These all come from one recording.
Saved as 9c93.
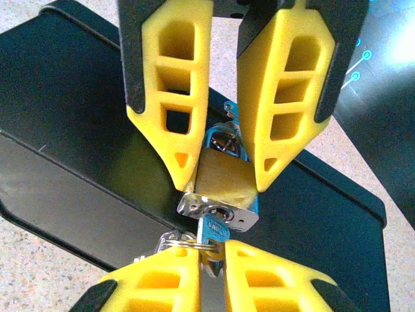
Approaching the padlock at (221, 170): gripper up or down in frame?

up

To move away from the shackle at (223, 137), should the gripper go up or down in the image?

down

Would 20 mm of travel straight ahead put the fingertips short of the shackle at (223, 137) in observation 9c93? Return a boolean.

true

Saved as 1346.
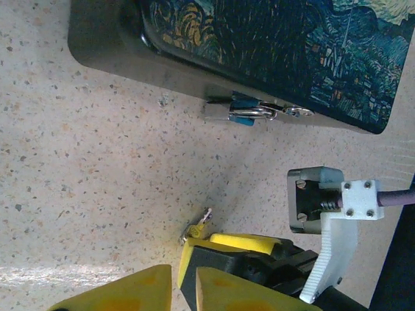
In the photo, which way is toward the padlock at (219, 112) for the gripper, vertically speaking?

up

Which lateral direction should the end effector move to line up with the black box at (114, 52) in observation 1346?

left

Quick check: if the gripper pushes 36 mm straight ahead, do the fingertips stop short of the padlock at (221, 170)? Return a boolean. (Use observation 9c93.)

false

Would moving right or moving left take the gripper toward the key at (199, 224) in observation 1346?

right

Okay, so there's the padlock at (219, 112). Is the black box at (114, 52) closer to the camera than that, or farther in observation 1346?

closer

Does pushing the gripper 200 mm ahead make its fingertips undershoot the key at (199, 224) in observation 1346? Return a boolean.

false

